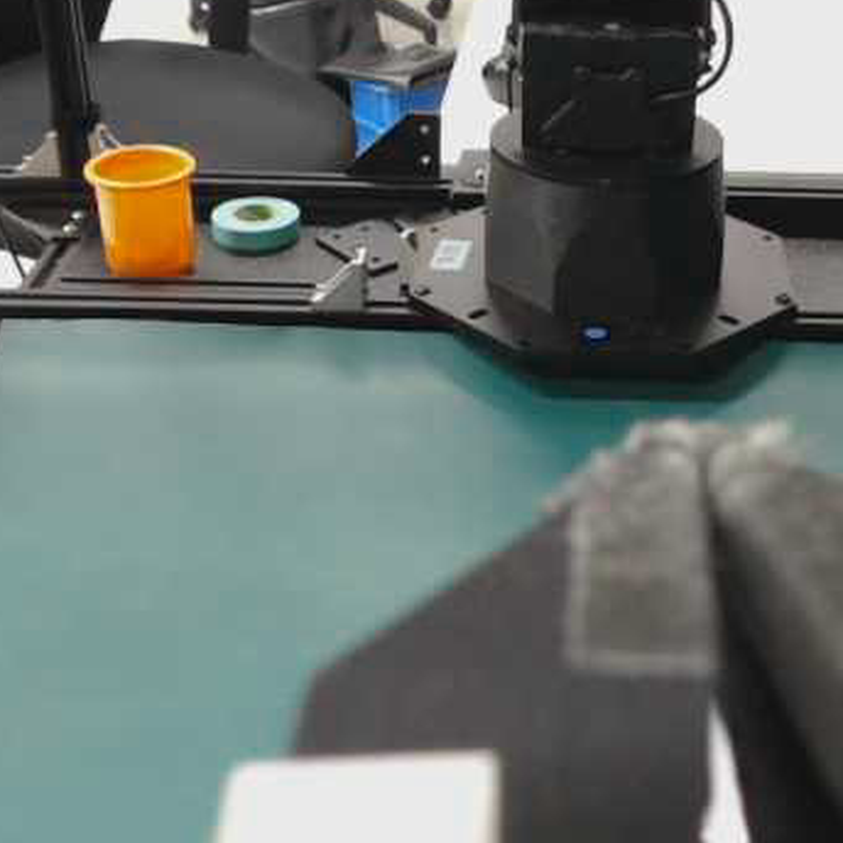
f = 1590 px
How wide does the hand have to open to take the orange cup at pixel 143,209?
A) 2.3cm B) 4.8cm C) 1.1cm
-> B
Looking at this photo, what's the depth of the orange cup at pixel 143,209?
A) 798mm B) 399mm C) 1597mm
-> A
